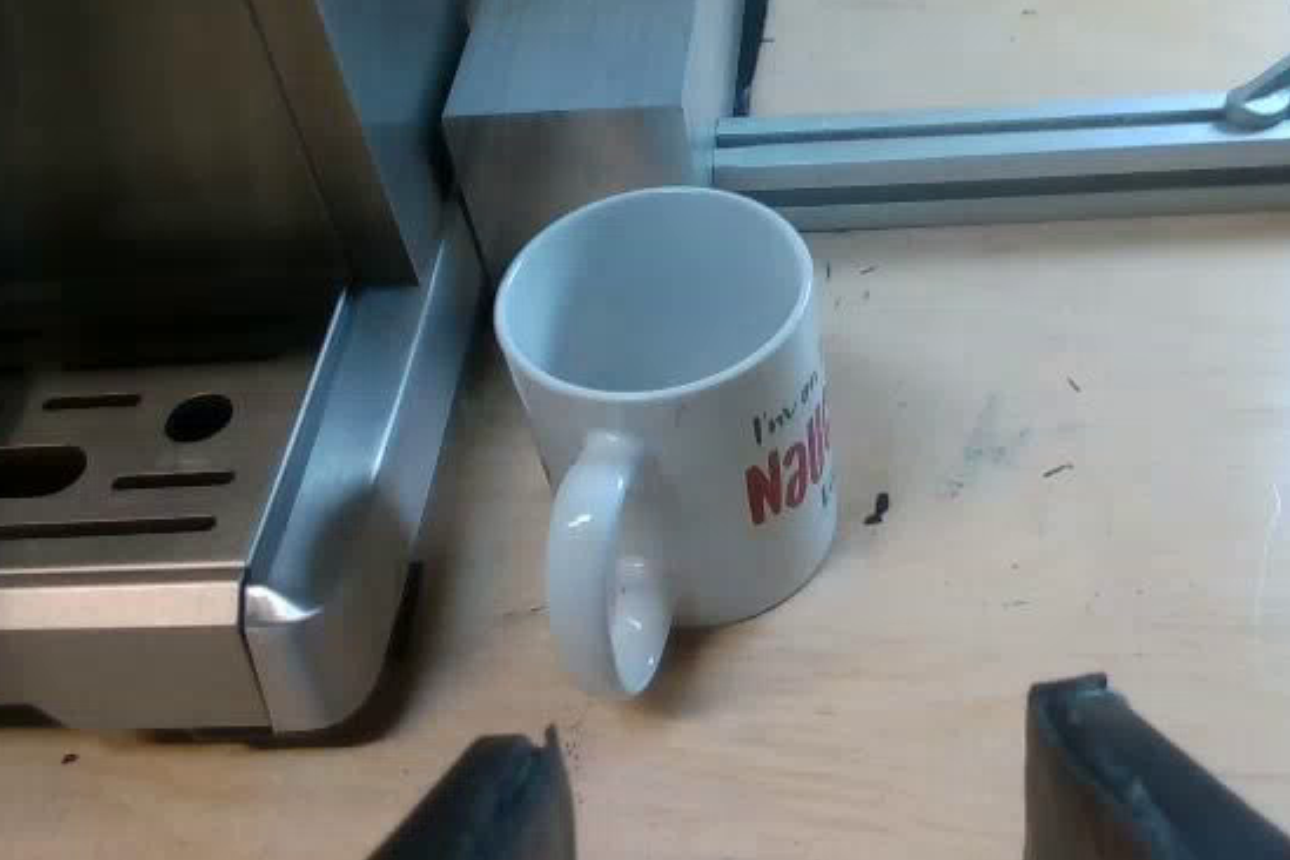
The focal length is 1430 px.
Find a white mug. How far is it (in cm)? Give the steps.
Location: (656, 313)
Opposite edges: (634, 194), (714, 623)
Size in pixels = √((714 - 634)² + (623 - 194)²) = 436 px
True size ≈ 11.9 cm
Distance = focal length · true size / size in pixels = 1430 · 11.9 / 436 = 39.0 cm
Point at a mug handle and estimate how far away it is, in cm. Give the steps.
Location: (609, 600)
Opposite edges: (608, 433), (608, 691)
Size in pixels = 691 - 433 = 258 px
True size ≈ 6.4 cm
Distance = focal length · true size / size in pixels = 1430 · 6.4 / 258 = 35.5 cm
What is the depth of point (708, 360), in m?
0.423
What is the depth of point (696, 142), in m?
0.464
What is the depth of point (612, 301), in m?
0.402
